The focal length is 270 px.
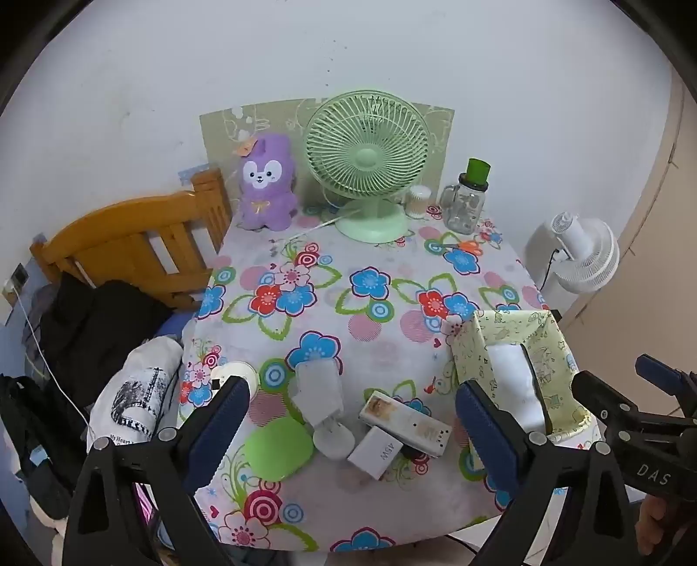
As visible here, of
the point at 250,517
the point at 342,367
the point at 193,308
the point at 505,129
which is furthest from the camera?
the point at 193,308

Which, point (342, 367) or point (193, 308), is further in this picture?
point (193, 308)

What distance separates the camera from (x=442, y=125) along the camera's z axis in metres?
0.522

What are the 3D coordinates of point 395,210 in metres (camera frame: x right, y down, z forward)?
(0.108, -0.232, 0.626)

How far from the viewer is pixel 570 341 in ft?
3.902

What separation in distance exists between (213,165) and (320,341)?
1.682 feet

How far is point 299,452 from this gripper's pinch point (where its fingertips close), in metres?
0.243

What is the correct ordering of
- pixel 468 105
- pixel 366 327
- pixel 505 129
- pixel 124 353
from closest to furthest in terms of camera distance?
1. pixel 366 327
2. pixel 468 105
3. pixel 505 129
4. pixel 124 353

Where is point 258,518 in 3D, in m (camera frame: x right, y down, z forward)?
(-0.118, 0.272, 0.244)

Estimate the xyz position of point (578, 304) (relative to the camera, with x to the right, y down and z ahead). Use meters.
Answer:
(1.272, 0.002, 1.098)

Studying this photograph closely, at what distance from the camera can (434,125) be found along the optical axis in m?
0.523

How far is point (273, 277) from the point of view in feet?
1.651

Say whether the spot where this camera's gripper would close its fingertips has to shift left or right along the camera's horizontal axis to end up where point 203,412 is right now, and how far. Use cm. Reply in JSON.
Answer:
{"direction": "left", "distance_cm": 5.1}

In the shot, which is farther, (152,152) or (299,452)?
(152,152)

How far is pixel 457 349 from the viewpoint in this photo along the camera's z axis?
1.246 feet

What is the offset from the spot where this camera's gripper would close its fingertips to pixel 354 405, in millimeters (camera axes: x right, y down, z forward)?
(4, 107, 224)

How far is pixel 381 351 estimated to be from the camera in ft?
1.342

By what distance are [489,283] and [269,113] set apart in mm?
610

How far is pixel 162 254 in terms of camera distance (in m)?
0.691

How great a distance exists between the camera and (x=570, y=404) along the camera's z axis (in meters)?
0.266

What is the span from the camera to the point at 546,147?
0.541 metres

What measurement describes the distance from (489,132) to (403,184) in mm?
365

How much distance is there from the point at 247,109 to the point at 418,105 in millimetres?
390

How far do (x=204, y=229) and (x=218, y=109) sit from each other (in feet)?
1.136

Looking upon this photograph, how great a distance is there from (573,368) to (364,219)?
0.514 meters

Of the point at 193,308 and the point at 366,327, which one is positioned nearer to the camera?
the point at 366,327

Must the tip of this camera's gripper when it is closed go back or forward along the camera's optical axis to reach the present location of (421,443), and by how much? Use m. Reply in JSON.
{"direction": "forward", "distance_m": 0.166}
